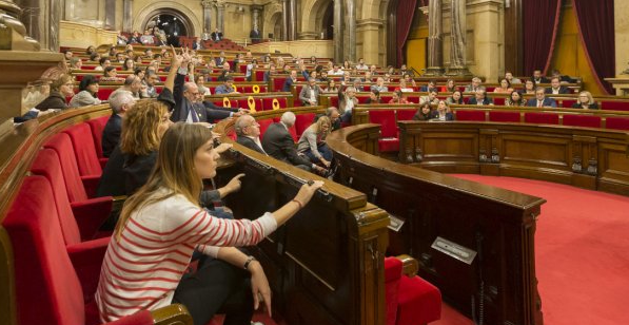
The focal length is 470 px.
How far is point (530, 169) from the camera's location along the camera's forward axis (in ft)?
19.7

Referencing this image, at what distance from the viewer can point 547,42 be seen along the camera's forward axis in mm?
11892

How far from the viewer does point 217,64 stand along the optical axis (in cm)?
1320

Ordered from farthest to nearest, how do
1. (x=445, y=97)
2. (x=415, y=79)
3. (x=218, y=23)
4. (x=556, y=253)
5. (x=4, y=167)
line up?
(x=218, y=23) > (x=415, y=79) > (x=445, y=97) > (x=556, y=253) > (x=4, y=167)

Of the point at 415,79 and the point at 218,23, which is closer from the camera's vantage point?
the point at 415,79

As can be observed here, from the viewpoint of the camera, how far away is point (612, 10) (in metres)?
10.5

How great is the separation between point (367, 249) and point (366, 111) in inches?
204

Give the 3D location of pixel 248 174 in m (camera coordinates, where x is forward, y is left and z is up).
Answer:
(2.56, 0.36, -0.07)

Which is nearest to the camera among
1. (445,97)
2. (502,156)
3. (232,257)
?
(232,257)

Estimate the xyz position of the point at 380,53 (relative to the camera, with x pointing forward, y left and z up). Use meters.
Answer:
(16.97, -2.40, 3.94)

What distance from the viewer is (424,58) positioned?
52.5ft

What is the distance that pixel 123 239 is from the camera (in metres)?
1.36

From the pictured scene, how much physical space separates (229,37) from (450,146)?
63.2 ft

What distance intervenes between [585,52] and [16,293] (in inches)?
502

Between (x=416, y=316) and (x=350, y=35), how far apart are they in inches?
601

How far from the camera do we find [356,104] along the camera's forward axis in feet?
23.3

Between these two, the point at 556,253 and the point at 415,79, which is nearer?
the point at 556,253

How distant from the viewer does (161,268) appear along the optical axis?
1.39 meters

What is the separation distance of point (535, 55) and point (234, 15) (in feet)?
52.0

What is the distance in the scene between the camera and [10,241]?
99 centimetres

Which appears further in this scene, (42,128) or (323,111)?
(323,111)

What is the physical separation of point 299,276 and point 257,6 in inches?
928

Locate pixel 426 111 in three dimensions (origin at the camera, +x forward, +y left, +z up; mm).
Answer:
(6644, -1583, 724)
